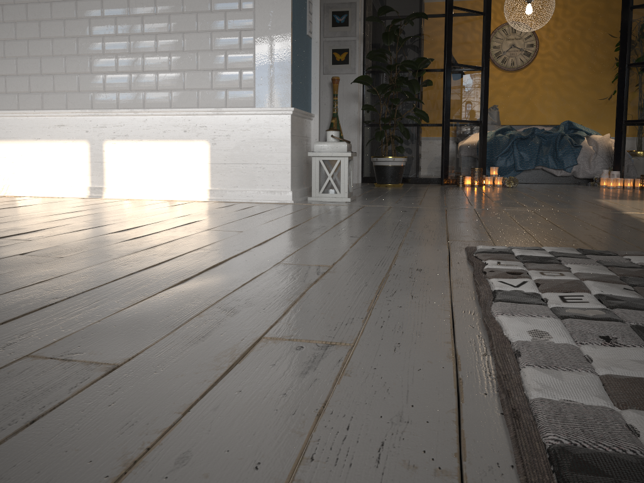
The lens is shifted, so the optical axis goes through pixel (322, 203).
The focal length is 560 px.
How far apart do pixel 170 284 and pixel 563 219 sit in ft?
6.86

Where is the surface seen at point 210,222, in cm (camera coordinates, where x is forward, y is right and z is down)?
(249, -50, 8)

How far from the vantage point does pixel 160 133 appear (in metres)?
3.67

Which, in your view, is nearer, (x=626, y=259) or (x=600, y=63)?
(x=626, y=259)

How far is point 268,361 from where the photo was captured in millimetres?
828

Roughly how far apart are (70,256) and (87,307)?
0.60 metres

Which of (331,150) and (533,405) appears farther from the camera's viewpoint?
(331,150)

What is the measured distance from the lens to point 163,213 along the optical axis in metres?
2.85

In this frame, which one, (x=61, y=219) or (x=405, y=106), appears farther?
(x=405, y=106)

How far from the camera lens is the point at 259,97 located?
348 centimetres

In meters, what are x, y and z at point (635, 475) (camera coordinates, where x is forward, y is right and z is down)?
(0.50, 0.28, 0.24)

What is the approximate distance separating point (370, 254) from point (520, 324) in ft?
2.66

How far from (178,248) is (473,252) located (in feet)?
3.04

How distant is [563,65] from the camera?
26.7ft

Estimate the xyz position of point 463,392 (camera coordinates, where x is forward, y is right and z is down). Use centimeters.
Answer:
(72, 18, 24)

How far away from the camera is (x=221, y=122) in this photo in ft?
11.7

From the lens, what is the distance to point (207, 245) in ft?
6.11

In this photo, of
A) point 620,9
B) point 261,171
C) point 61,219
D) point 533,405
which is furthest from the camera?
point 620,9

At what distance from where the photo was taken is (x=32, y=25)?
3770 millimetres

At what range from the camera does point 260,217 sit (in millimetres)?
2716

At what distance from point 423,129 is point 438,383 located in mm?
5478

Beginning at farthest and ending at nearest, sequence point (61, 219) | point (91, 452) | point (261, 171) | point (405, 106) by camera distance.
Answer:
point (405, 106), point (261, 171), point (61, 219), point (91, 452)

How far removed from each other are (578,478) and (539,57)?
28.2 ft
